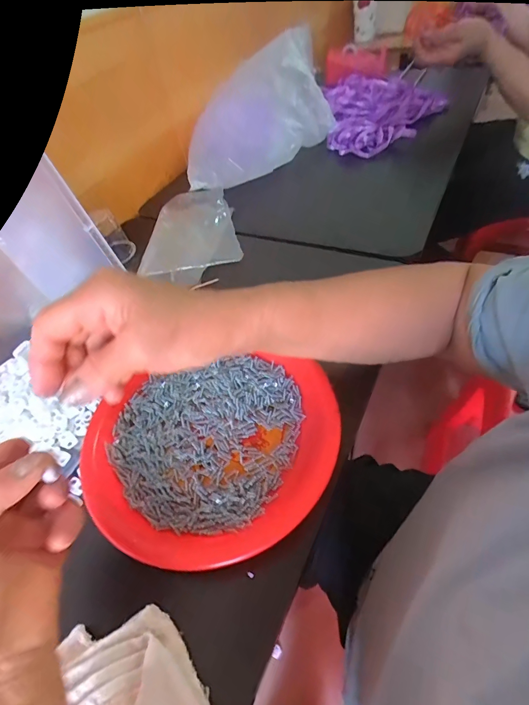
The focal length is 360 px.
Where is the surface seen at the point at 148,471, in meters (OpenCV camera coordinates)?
(-0.104, 0.106, 0.325)

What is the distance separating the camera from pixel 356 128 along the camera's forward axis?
674 mm

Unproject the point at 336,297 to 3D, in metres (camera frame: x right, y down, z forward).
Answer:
(0.052, -0.040, 0.263)

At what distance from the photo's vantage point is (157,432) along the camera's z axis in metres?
0.35

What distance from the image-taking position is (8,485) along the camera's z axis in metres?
0.20

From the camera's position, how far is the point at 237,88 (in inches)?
23.40

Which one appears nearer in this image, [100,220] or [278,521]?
[278,521]

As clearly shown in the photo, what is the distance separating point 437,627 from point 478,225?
3.936ft

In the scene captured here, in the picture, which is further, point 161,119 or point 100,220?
point 161,119

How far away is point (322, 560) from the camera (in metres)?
0.50

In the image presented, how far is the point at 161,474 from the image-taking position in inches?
12.70

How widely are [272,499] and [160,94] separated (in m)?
0.71

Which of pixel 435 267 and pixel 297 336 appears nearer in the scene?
pixel 297 336

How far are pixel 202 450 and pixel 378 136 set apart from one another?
644 millimetres

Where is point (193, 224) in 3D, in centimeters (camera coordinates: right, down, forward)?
(-11.1, -20.1, 56.8)

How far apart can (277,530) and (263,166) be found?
599 millimetres

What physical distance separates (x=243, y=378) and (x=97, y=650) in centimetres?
23.5

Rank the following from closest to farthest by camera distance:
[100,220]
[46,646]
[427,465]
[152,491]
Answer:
[46,646] → [152,491] → [100,220] → [427,465]

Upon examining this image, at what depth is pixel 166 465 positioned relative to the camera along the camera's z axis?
12.84 inches

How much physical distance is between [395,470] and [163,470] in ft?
1.15

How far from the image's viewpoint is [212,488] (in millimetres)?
308

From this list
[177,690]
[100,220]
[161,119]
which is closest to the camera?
[177,690]

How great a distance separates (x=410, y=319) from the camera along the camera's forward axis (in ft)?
0.96
